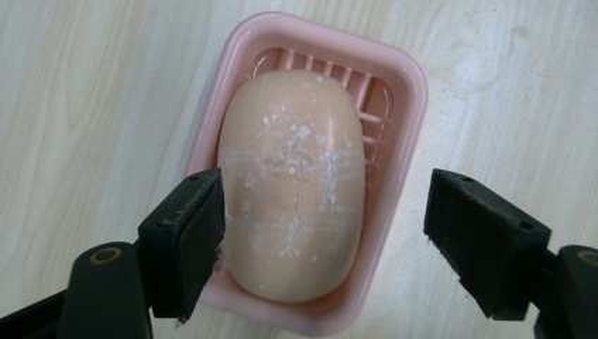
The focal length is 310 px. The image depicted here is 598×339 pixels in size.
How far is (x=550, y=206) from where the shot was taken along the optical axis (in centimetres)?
15.2

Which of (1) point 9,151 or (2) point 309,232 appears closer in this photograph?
(2) point 309,232

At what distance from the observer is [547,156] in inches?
5.98

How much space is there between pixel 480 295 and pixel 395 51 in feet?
0.298

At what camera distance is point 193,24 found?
0.505 feet

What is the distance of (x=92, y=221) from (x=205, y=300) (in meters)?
0.079

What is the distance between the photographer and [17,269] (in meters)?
0.158

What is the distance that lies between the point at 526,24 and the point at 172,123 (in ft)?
0.605

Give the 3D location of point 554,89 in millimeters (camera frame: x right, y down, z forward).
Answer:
(128, -40, 152)

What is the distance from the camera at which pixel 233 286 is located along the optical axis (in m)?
0.128

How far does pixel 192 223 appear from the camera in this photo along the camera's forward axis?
0.072 metres

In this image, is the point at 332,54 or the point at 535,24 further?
the point at 535,24

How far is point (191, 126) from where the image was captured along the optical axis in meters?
0.155

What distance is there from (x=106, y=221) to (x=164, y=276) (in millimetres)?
113

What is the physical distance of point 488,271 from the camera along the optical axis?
7.4 cm

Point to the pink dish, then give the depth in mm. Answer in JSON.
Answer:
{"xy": [402, 133], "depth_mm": 122}

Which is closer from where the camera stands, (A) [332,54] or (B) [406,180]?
(A) [332,54]

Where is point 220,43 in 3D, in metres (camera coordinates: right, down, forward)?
(-0.040, -0.064, 0.154)
